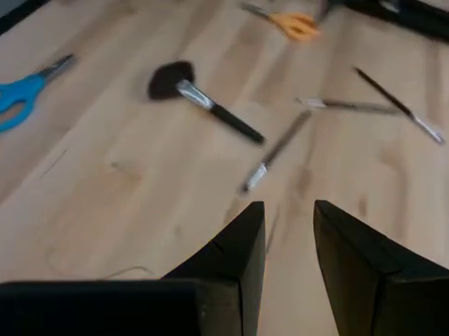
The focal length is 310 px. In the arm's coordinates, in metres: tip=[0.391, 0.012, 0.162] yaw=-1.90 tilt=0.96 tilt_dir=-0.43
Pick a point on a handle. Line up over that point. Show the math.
Handle: at (219, 111)
Spot straight below the gripper: (246, 305)
Error right in the picture: about -0.041 m
Error up in the picture: about 0.194 m
Picture right, in the arm's axes = (cos(yaw), sin(yaw)) = (cos(-1.90), sin(-1.90)) = (-0.323, -0.946)
Picture up, in the arm's axes = (-sin(yaw), cos(yaw)) = (0.946, -0.323)
Move = error right * picture right + error up * picture up = -0.041 * (-0.323, -0.946) + 0.194 * (0.946, -0.323) = (0.197, -0.024) m
Goal = tip + move = (0.391, 0.012) + (0.197, -0.024) = (0.588, -0.012) m
Length of the move = sqrt(0.197^2 + (-0.024)^2) = 0.198 m
Lined up before moving (within 0.02 m)? 0.198 >= 0.02, so no
